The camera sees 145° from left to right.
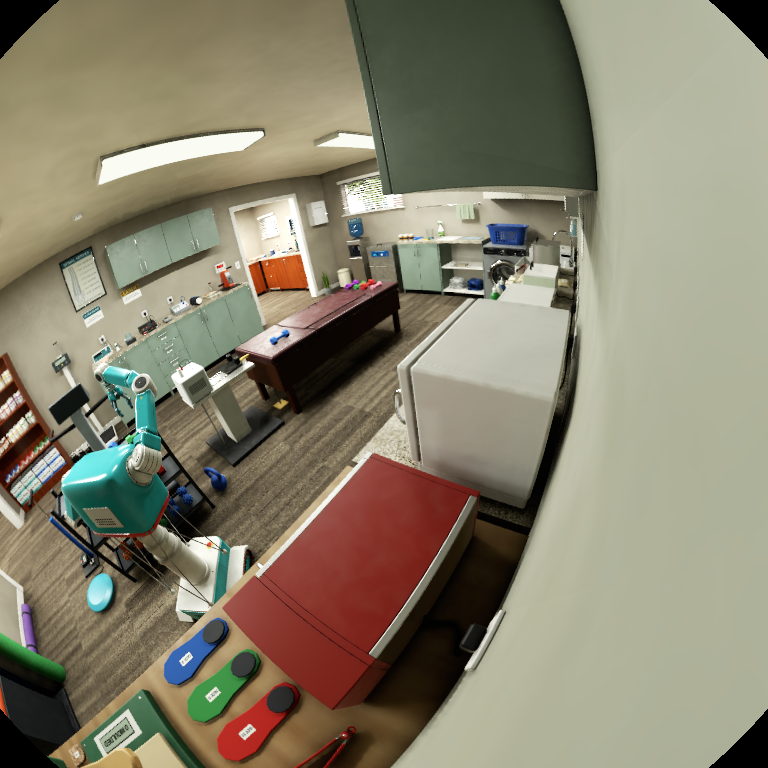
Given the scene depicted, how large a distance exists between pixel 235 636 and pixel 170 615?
1.427 meters

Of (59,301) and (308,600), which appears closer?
(308,600)

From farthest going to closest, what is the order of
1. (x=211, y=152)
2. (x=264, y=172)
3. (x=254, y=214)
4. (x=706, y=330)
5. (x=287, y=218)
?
1. (x=254, y=214)
2. (x=287, y=218)
3. (x=264, y=172)
4. (x=211, y=152)
5. (x=706, y=330)

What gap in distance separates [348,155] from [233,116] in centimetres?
295.0

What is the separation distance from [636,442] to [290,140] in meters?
3.402

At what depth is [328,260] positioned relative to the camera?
5.785m

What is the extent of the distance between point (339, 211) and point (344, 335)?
12.415ft

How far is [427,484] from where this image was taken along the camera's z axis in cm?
54.3

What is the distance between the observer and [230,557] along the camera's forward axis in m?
1.352

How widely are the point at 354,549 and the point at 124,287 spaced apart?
4.377 m

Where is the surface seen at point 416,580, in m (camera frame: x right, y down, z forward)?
(0.049, 0.297, 0.390)

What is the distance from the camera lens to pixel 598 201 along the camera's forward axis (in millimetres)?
253

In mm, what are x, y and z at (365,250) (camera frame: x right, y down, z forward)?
(-340, -2451, 5194)

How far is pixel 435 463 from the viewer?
688 mm

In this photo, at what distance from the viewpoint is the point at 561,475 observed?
31.1cm

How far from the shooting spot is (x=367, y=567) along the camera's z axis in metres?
0.420

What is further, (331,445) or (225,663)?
(331,445)

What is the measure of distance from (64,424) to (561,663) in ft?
15.774

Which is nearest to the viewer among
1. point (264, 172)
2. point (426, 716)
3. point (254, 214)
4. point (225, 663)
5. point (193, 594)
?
point (426, 716)

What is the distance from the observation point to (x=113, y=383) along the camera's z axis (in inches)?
36.98

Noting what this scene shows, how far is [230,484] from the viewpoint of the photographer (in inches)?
78.53

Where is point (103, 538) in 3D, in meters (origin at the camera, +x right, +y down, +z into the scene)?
(-1.700, 0.936, 1.096)

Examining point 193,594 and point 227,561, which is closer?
point 193,594
